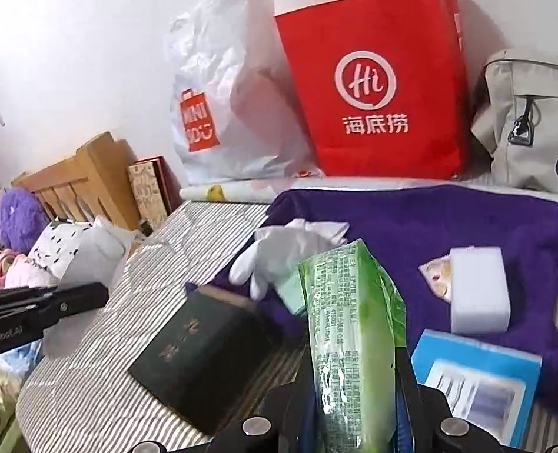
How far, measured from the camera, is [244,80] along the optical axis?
514mm

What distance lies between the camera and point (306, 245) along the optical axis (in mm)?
396

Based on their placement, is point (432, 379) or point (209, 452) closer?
point (209, 452)

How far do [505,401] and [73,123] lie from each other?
1.402 meters

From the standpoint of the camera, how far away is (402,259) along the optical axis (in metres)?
0.371

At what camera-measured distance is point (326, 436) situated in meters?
0.087

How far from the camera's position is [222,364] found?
29.2 centimetres

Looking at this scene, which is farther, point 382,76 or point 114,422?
point 382,76

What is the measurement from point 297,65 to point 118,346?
45.1 cm

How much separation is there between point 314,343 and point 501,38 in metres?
0.525

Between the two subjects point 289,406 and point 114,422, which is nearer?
point 289,406

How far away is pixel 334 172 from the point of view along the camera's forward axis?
57.5cm

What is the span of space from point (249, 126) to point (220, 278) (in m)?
0.254

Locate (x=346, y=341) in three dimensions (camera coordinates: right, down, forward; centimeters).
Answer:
(1.9, 3.3, 9.9)

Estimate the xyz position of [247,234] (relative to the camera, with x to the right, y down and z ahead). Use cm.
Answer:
(-4.6, 1.1, 53.1)

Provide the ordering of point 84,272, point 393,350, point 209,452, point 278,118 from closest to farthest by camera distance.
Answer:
1. point 209,452
2. point 393,350
3. point 84,272
4. point 278,118

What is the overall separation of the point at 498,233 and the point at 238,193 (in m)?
0.398

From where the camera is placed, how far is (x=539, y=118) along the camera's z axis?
329mm

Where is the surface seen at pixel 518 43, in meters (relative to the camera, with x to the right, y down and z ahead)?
(0.322, -0.279, 0.390)

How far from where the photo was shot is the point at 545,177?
13.31 inches

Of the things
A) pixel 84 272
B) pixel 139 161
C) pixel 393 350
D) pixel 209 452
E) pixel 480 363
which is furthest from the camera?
pixel 139 161

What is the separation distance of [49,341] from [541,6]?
2.148 feet

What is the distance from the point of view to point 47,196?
1.522 metres
